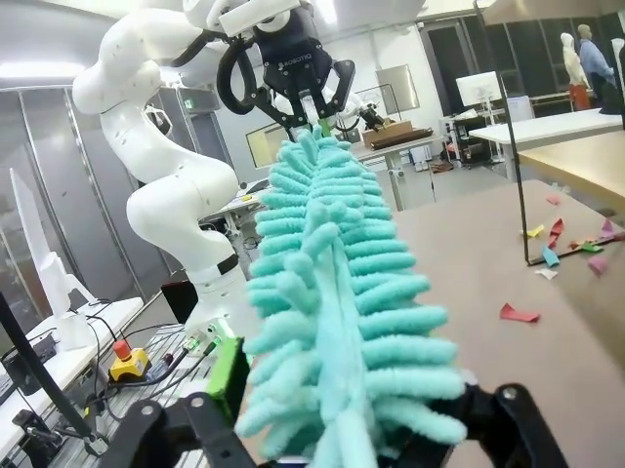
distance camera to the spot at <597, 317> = 11 inches
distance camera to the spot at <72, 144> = 117 inches
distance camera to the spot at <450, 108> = 238 inches
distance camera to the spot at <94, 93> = 23 inches
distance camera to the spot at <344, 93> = 14 inches
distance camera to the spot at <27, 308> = 80 inches
